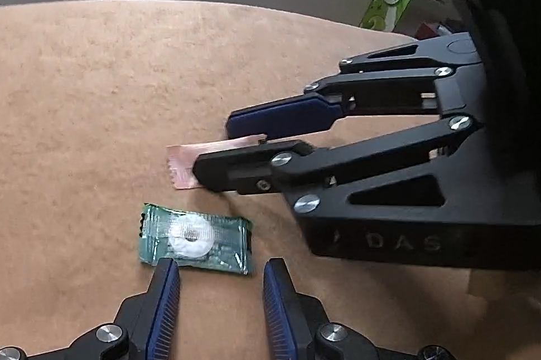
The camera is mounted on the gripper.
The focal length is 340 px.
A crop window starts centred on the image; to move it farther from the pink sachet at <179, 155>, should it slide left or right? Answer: right
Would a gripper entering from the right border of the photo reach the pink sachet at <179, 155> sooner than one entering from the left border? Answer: no
